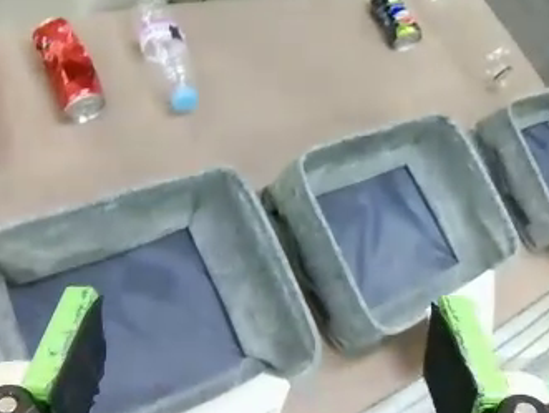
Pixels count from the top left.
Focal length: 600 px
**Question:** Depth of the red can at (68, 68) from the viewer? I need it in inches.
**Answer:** 27.2 in

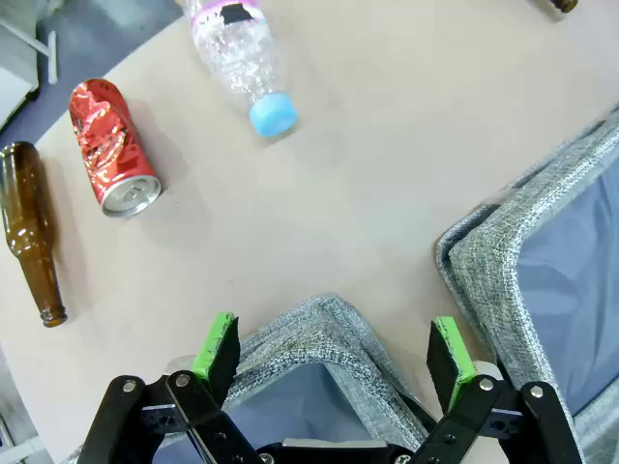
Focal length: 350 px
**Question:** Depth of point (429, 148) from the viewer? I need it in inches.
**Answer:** 9.6 in

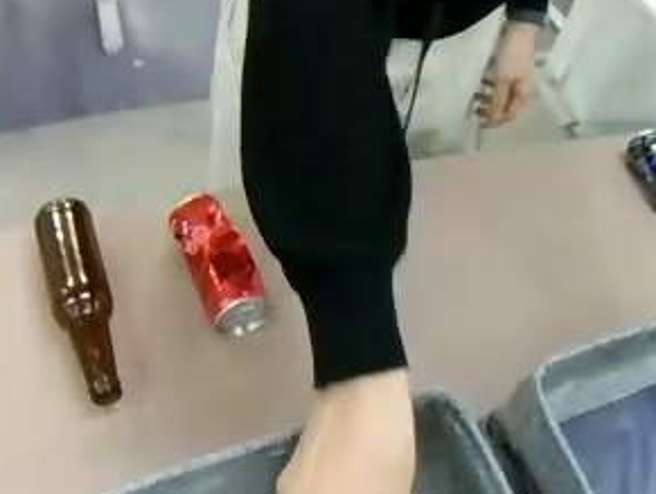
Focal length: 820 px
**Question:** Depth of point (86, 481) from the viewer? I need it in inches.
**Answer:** 24.4 in

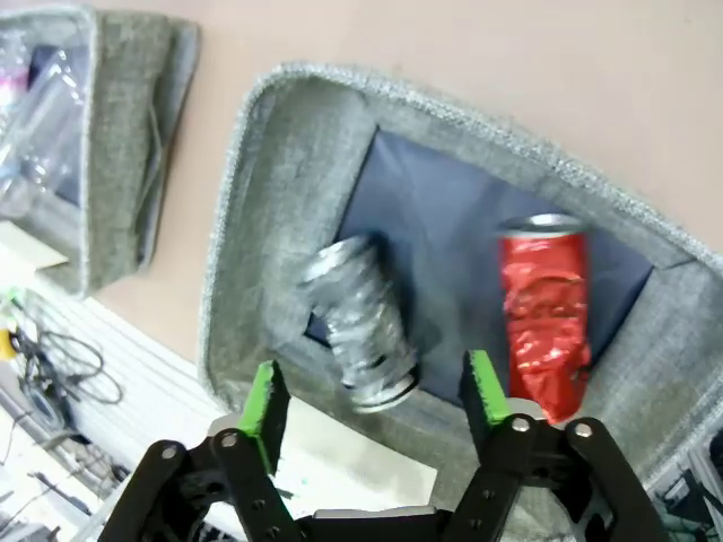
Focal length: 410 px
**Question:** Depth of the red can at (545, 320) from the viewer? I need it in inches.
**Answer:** 8.1 in

